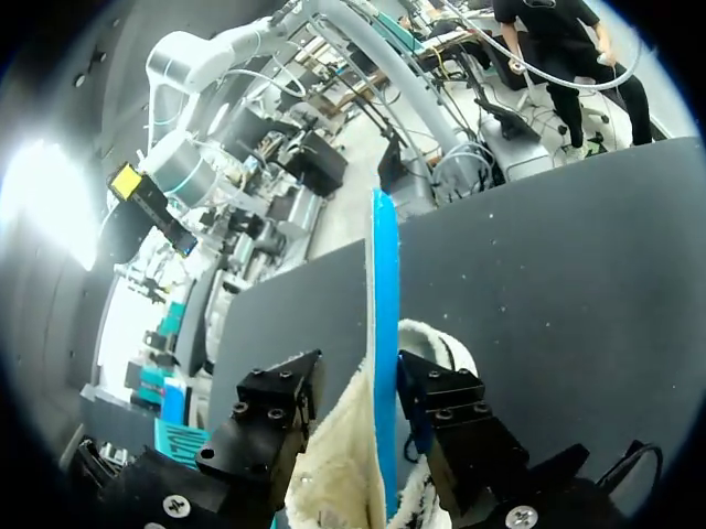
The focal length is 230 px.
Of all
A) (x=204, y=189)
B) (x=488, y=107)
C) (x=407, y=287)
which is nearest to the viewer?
(x=407, y=287)

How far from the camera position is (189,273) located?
3.98 meters

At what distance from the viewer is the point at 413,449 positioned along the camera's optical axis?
14.4cm

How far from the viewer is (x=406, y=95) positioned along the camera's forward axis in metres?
0.66

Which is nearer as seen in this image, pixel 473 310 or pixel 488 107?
pixel 473 310

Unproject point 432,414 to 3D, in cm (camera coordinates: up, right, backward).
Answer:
(-4.9, 2.5, -6.6)

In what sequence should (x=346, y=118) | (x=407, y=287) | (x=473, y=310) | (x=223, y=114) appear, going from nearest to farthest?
(x=473, y=310) < (x=407, y=287) < (x=346, y=118) < (x=223, y=114)

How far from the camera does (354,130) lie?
2698 millimetres

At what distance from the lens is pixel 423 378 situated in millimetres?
82

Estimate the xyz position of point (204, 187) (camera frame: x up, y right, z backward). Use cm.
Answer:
(16.8, -31.3, -37.5)

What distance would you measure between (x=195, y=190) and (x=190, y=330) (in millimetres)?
1177

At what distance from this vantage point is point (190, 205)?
15.03 inches

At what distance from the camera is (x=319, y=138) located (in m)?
2.00

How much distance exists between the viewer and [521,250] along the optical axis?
6.22 inches

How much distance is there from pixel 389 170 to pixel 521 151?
1.859 feet

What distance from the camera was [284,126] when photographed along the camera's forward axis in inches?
110.25

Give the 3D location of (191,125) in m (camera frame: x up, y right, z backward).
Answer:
(2.991, -3.440, -3.124)

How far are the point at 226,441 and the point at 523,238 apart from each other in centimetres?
22.5

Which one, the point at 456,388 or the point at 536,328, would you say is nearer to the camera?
the point at 456,388

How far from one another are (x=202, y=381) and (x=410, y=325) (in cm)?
138.4

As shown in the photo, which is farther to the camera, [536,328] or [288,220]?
[288,220]

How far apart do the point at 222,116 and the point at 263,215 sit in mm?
3858

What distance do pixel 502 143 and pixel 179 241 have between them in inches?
41.04
